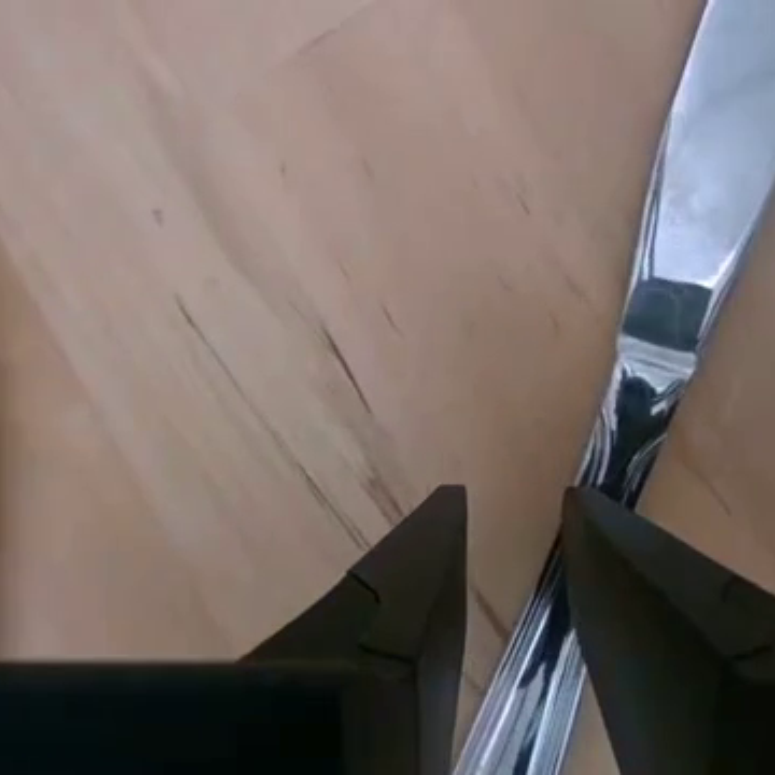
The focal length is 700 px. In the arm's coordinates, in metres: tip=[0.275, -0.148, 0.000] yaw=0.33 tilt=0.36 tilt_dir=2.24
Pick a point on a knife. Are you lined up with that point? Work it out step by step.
Knife: at (702, 240)
Where the gripper would land: (514, 501)
Gap right in the picture ≈ 0.029 m
Gap up in the picture ≈ 0.043 m
Picture right, in the arm's axes = (cos(yaw), sin(yaw)) = (cos(0.33), sin(0.33)) = (0.946, 0.324)
Picture up, in the arm's axes = (-sin(yaw), cos(yaw)) = (-0.324, 0.946)
Move = gap right × picture right + gap up × picture up = 0.029 × (0.946, 0.324) + 0.043 × (-0.324, 0.946) = (0.014, 0.050) m
Target = tip + move = (0.275, -0.148) + (0.014, 0.050) = (0.289, -0.098) m
Length of the move = √(0.014² + 0.050²) = 0.052 m
Lined up (within 0.02 m)? 0.052 ≥ 0.02, so no
